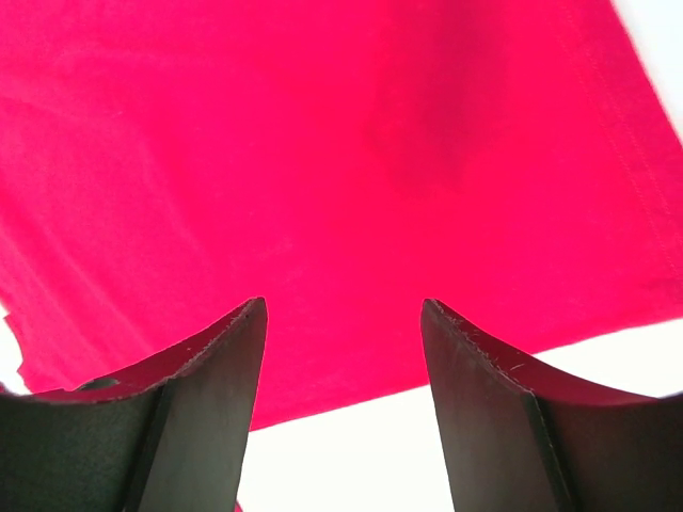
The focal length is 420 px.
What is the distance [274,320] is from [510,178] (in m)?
0.190

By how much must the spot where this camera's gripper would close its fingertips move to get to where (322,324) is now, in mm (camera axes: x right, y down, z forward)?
(-15, 29, 142)

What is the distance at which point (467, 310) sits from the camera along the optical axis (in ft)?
0.794

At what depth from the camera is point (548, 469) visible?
0.198 ft

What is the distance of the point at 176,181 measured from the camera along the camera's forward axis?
0.293 meters

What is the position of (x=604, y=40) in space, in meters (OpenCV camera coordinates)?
(0.106, -0.090, 0.169)

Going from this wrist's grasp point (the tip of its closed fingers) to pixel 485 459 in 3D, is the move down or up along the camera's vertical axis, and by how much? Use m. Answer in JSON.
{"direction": "down", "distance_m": 0.023}

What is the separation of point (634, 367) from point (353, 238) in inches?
6.57

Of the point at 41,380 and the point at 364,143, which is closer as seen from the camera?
the point at 364,143

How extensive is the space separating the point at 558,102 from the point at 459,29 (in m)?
0.055

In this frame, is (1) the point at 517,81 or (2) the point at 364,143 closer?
(1) the point at 517,81

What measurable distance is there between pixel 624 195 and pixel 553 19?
8.3cm

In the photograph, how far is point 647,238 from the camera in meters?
0.191

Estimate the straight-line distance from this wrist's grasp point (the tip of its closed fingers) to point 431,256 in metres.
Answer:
0.103

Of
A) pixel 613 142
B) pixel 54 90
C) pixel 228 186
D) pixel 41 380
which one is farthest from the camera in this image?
pixel 41 380

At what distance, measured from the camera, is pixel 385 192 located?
0.233 metres

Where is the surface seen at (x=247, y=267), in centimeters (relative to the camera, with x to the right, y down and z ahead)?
(-7.1, 0.6, 29.8)

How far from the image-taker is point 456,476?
0.104m

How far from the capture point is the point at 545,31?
6.88 inches

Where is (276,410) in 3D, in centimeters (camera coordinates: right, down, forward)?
(-5.8, 12.7, 35.0)

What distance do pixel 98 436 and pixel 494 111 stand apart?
0.646 ft

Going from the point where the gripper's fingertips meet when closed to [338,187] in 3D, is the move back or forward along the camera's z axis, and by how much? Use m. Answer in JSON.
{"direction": "forward", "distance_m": 0.094}

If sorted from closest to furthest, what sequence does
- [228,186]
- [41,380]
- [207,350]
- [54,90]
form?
[207,350]
[228,186]
[54,90]
[41,380]

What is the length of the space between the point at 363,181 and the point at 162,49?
15.3 centimetres

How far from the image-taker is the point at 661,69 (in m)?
0.166

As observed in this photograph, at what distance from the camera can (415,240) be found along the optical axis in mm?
238

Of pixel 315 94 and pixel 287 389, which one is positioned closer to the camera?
pixel 315 94
